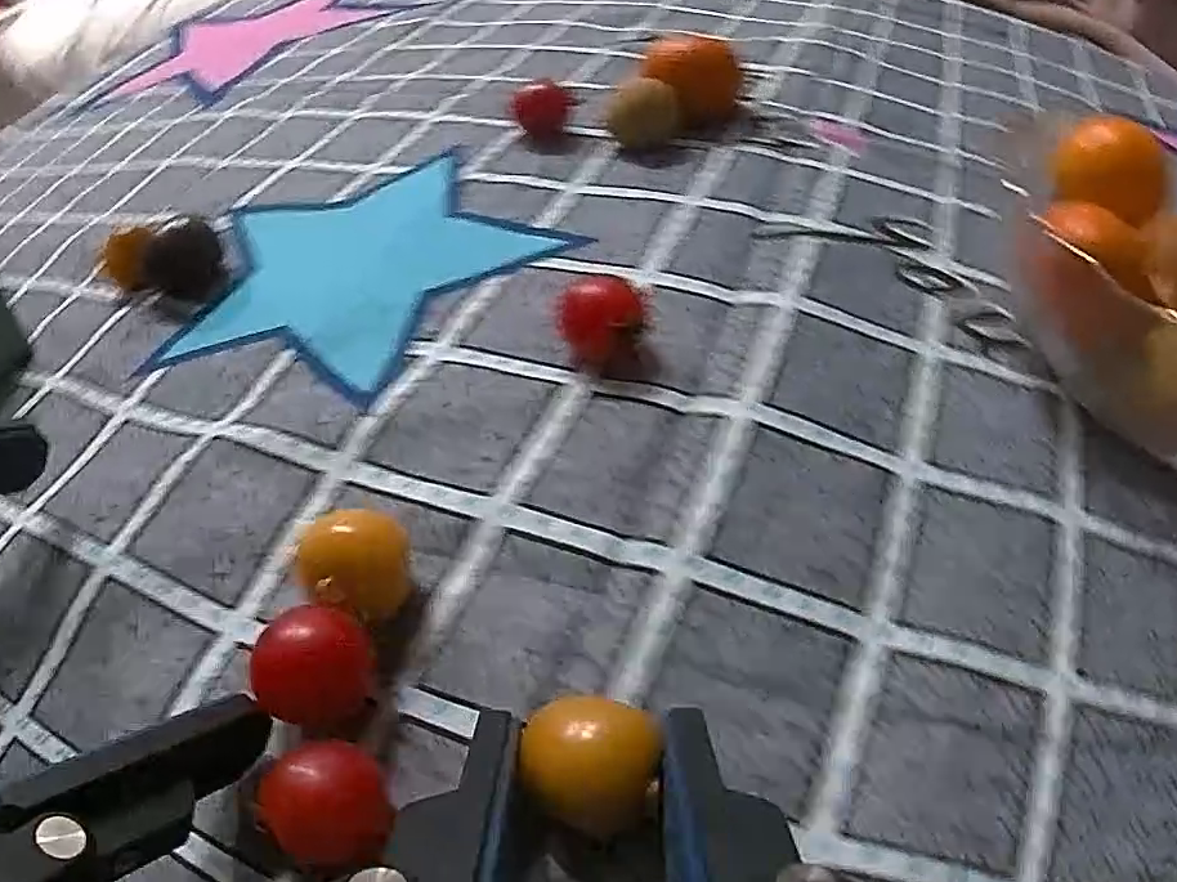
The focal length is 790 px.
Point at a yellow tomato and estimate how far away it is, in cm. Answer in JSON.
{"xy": [590, 751], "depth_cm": 11.0}
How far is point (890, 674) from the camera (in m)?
0.14
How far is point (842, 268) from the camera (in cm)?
20.5
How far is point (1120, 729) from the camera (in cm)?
12.3
